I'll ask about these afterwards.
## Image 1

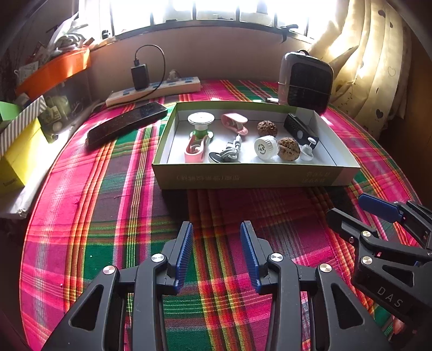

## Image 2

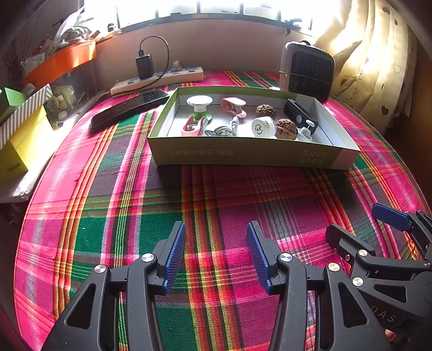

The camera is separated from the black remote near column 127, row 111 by 9.6 inches.
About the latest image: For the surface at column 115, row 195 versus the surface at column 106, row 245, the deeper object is the surface at column 115, row 195.
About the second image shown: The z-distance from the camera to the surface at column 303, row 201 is 5.6 inches.
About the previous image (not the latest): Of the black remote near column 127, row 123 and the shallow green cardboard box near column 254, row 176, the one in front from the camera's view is the shallow green cardboard box.
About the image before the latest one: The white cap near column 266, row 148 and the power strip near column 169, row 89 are 12.2 inches apart.
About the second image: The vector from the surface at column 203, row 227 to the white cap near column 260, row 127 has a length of 5.1 inches.
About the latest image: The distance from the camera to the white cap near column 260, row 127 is 7.2 inches.
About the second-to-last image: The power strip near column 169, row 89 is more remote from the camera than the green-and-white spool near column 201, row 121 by 6.1 inches.
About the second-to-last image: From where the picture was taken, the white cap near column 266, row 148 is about 7.2 inches away.
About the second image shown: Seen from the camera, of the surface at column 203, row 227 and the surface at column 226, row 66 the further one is the surface at column 226, row 66.
